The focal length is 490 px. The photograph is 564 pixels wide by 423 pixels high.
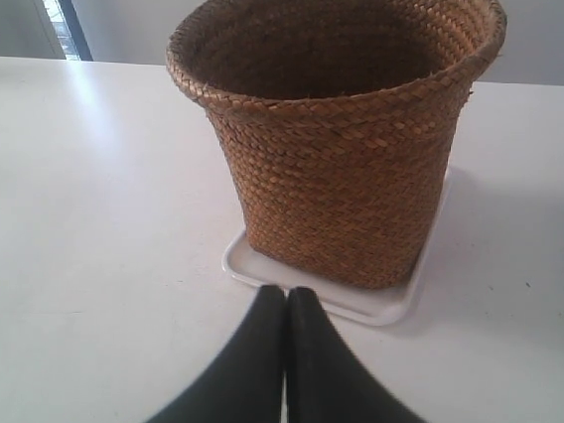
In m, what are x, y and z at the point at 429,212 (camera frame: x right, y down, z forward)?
(0.132, 0.001, 0.439)

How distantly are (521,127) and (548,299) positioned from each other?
11.66 inches

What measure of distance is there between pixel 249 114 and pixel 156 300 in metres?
0.260

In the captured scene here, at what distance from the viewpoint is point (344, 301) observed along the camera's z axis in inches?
18.22

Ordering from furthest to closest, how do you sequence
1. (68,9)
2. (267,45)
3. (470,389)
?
(68,9)
(267,45)
(470,389)

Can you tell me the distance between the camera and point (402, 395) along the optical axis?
38.7cm

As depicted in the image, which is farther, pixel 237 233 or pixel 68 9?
pixel 68 9

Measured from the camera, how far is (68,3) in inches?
56.54

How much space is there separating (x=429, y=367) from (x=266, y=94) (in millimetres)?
309

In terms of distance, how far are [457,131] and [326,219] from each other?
1.157 ft

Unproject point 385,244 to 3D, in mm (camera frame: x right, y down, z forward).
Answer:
(89, 28, 420)

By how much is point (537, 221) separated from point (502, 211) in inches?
1.38

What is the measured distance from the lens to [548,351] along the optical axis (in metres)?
0.401

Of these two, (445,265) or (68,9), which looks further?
(68,9)

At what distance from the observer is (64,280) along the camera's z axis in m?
0.529

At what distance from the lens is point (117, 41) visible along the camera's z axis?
150.4 cm

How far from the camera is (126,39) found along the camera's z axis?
4.873 feet

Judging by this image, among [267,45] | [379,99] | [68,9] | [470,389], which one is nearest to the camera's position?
[379,99]

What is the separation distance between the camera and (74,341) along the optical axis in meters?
0.467

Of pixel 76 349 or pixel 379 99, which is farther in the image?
pixel 76 349

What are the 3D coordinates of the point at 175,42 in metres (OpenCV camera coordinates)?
(-0.084, -0.133, 0.382)

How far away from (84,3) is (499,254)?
4.619 feet

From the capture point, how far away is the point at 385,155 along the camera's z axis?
33.8cm
